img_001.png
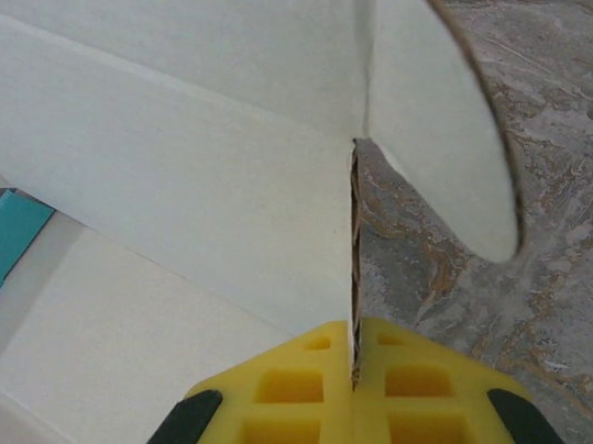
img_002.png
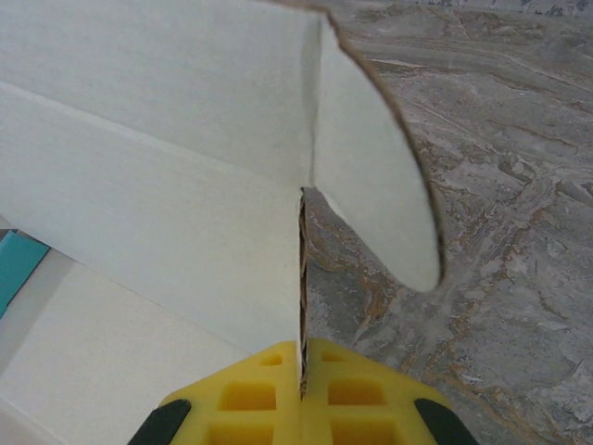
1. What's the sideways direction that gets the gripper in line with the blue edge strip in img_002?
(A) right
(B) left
(B) left
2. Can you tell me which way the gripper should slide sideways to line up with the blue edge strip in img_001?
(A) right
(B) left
(B) left
